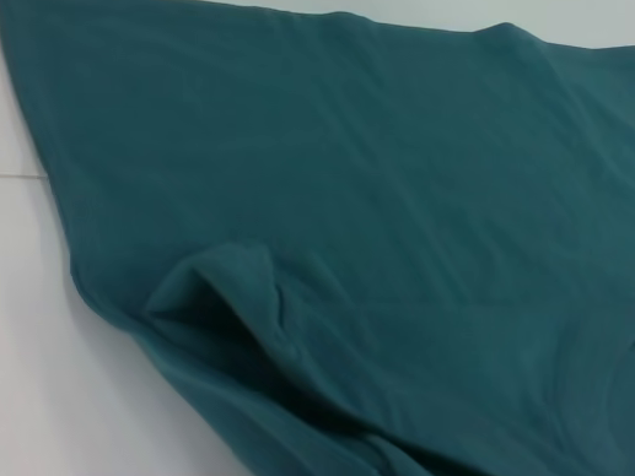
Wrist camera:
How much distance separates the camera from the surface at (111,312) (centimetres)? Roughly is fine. 27 centimetres or so.
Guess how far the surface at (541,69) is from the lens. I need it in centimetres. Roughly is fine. Close to 57 centimetres.
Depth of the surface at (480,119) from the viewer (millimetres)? 478 millimetres.
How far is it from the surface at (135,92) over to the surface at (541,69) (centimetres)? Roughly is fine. 33 centimetres
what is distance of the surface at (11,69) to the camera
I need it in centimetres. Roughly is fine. It's about 35 centimetres away.
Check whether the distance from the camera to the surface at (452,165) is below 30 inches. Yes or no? Yes
